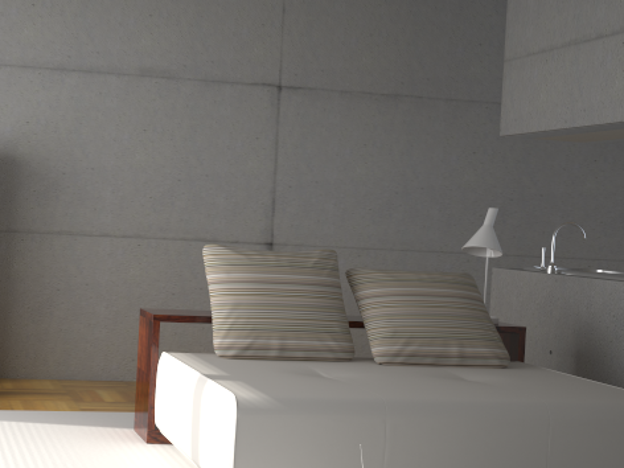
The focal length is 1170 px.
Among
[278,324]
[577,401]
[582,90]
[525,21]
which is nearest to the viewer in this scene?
[577,401]

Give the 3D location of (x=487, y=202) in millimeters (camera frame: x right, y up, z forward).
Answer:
(1396, 250, 9670)

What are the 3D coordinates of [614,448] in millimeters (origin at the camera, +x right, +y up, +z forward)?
(1347, -968, 5457)

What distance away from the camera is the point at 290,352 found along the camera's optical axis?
6279 millimetres

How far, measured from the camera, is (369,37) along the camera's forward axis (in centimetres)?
931

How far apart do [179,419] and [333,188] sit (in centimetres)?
379

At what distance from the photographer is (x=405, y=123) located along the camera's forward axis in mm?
9424

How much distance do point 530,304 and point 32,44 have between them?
158 inches

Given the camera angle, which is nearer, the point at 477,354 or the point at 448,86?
the point at 477,354

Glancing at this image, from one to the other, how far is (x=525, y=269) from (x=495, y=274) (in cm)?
25

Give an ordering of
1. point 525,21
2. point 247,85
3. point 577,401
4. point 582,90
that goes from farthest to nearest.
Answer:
1. point 247,85
2. point 525,21
3. point 582,90
4. point 577,401

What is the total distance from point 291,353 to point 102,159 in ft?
9.90

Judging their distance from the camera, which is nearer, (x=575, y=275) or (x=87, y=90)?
(x=575, y=275)

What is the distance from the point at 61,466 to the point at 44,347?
299 centimetres

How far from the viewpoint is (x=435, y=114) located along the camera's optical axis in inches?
374

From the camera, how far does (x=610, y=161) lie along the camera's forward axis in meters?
10.0

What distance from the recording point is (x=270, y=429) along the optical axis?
16.2 ft

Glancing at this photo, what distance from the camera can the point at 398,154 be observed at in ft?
30.9

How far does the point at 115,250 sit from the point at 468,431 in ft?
13.6

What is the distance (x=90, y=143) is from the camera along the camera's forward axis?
8.61 metres

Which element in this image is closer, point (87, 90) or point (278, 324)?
point (278, 324)

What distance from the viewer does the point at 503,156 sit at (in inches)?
382

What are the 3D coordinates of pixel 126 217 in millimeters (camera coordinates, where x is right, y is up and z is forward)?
(-1395, 125, 8708)
